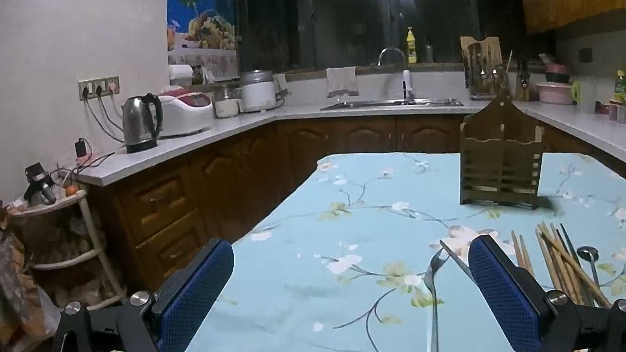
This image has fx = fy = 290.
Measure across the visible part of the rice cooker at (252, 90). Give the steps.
True size ≈ 25.2 cm
Edges: (240, 92), (275, 88)
Size in the image = √((275 - 240)² + (92 - 88)²) = 35 px
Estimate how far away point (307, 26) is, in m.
2.20
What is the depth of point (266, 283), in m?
0.30
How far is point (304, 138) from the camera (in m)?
1.64
